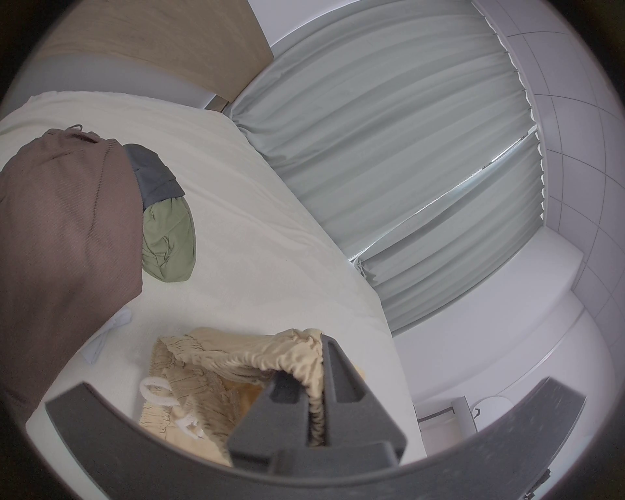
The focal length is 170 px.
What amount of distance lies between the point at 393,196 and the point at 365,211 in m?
0.23

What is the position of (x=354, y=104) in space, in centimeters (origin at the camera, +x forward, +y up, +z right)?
(81.2, 88.5, 26.0)

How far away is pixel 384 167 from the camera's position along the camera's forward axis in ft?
3.29

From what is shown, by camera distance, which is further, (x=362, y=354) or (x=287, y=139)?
(x=287, y=139)

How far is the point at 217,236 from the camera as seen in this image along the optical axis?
0.33m

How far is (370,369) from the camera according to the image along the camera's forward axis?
545mm

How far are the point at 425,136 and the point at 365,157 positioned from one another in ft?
1.52

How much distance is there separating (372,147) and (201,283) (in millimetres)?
1146

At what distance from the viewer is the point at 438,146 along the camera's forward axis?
0.89 m

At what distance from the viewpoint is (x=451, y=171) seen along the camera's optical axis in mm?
968

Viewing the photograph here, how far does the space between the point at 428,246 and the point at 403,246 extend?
0.810 feet

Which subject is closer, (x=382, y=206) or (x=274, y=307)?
(x=274, y=307)

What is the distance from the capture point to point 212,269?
0.28 meters

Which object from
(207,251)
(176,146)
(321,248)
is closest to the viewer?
(207,251)

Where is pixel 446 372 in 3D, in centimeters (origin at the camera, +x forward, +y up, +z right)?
(123.3, -128.6, 141.2)

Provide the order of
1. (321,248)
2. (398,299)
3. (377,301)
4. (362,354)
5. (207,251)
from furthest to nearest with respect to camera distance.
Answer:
(398,299)
(377,301)
(321,248)
(362,354)
(207,251)

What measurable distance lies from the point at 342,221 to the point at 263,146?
751 millimetres

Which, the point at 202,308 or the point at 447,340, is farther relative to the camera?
the point at 447,340

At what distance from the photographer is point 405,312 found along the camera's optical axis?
1.70 metres

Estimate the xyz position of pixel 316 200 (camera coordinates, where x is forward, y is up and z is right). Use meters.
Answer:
(1.159, 0.349, 0.030)

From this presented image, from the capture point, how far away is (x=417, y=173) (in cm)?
100.1

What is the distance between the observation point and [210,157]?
0.45 meters

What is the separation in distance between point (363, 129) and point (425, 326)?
212.8 centimetres
